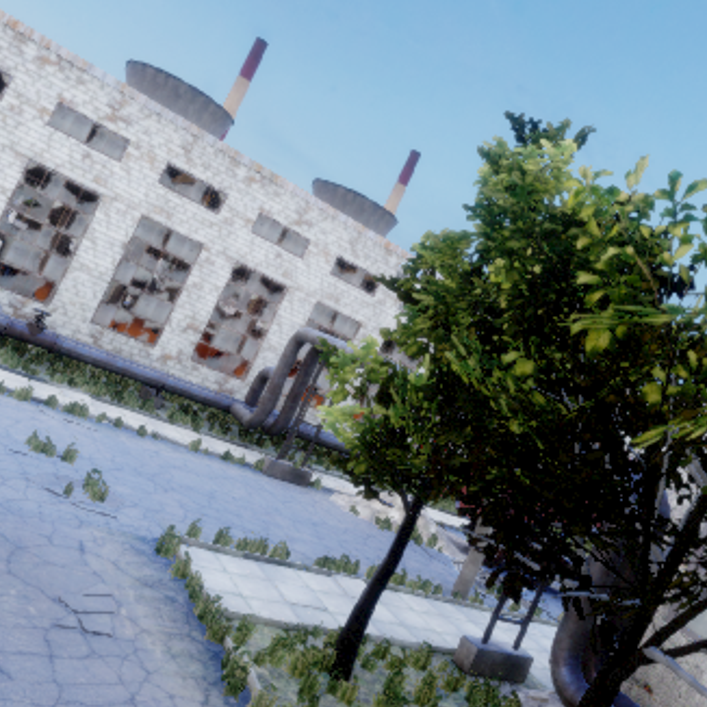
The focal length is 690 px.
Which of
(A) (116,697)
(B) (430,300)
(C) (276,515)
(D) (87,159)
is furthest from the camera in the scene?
(D) (87,159)

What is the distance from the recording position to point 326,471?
30.0 m

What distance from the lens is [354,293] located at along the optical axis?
119ft

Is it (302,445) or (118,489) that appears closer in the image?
(118,489)

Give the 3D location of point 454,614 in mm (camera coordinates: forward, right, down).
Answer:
(17759, 2695, 6782)

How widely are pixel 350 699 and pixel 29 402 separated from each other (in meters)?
14.4

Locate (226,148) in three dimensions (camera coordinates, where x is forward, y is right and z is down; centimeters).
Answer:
(3201, -543, -913)

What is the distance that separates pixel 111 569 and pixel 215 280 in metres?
22.0

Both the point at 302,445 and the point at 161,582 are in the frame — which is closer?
the point at 161,582

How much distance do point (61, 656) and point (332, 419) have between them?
5086 millimetres

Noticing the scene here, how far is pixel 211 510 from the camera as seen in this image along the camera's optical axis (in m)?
18.2

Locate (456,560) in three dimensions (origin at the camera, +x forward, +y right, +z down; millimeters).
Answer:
(23974, 3714, 7259)

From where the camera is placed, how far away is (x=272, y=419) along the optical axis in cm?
2960

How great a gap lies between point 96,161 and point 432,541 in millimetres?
20471

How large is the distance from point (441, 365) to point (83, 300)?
79.7 ft

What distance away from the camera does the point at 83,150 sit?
29.9 meters

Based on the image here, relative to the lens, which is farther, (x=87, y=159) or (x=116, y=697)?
(x=87, y=159)

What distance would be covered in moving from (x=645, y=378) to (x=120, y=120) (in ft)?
93.6

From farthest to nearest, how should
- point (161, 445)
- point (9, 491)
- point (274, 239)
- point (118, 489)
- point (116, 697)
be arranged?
point (274, 239) > point (161, 445) > point (118, 489) > point (9, 491) > point (116, 697)

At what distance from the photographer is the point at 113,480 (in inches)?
684

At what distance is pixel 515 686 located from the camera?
14.5m

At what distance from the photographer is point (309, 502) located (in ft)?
77.4

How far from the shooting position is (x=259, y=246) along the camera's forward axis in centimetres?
3376
